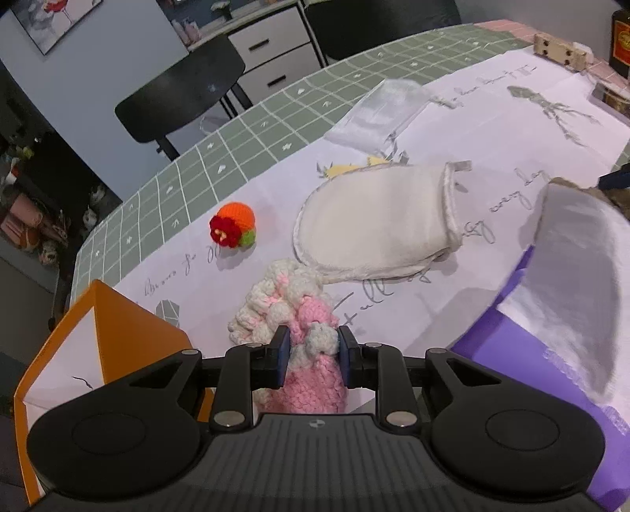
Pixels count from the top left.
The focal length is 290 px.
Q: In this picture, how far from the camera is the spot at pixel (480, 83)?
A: The depth of the spot at pixel (480, 83) is 13.2 in.
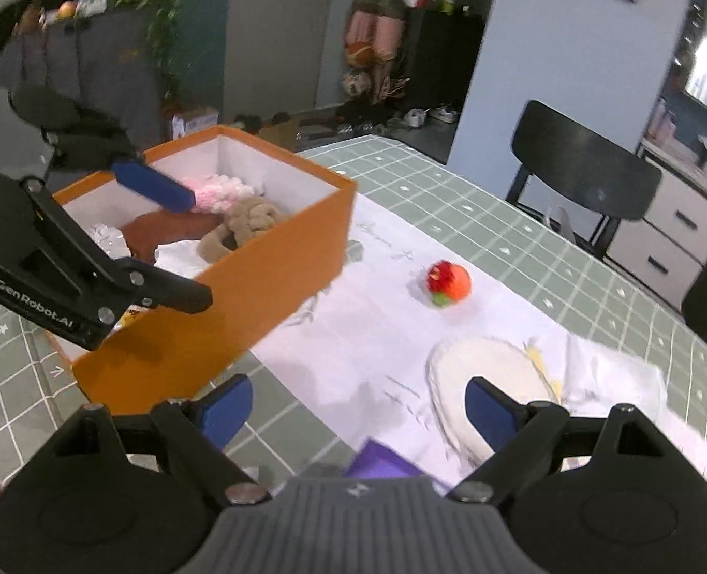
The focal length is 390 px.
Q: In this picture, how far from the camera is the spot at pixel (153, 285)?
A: The depth of the spot at pixel (153, 285) is 5.9 in.
